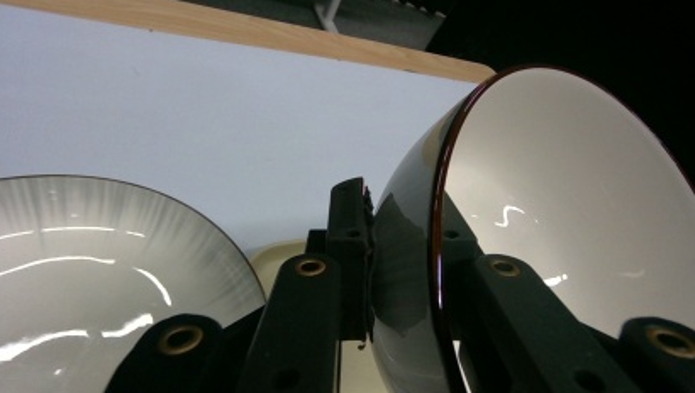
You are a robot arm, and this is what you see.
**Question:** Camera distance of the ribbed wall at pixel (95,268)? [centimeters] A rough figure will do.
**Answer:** 19 centimeters.

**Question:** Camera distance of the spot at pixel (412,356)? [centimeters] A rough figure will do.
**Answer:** 8 centimeters.

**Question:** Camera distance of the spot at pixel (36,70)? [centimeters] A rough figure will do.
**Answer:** 26 centimeters.

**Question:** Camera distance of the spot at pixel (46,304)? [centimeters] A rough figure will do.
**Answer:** 17 centimeters.

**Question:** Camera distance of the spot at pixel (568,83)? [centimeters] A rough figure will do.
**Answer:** 14 centimeters.

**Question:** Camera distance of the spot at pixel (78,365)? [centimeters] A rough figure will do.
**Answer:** 17 centimeters.

